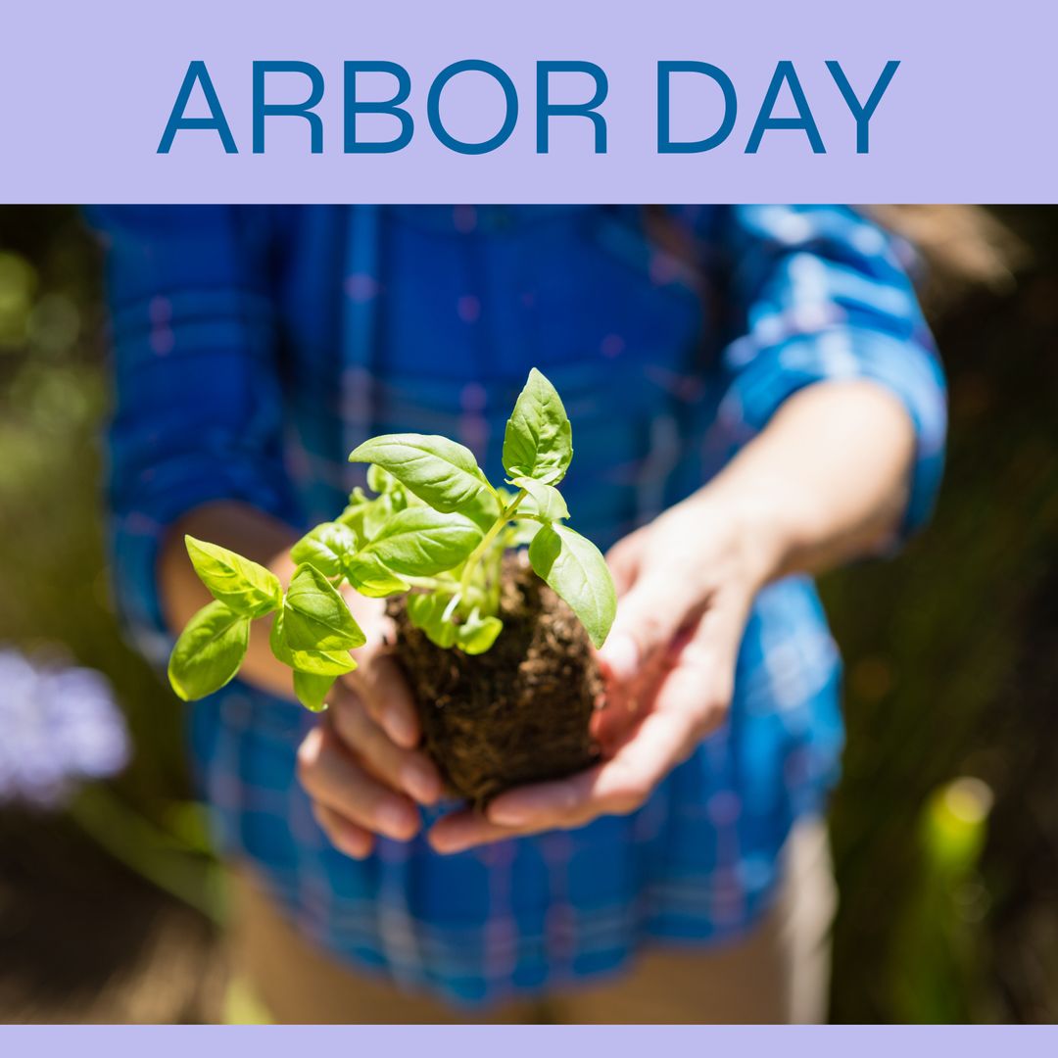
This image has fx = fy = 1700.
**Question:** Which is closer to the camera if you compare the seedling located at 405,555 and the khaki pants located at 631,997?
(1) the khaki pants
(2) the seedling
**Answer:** (2)

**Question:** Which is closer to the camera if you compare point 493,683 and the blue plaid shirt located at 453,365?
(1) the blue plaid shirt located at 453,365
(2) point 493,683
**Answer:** (2)

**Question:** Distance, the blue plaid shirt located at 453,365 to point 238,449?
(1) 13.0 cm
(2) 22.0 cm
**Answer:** (1)

